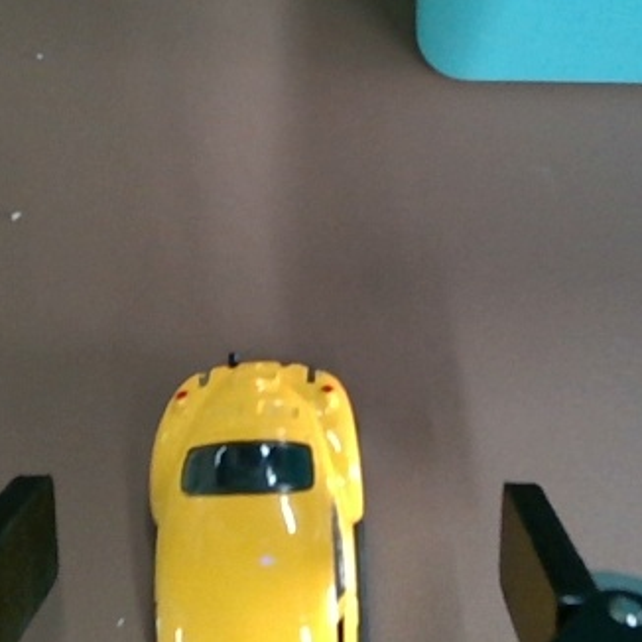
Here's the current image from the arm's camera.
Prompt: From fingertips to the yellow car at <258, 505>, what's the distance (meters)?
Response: Looks like 0.016 m.

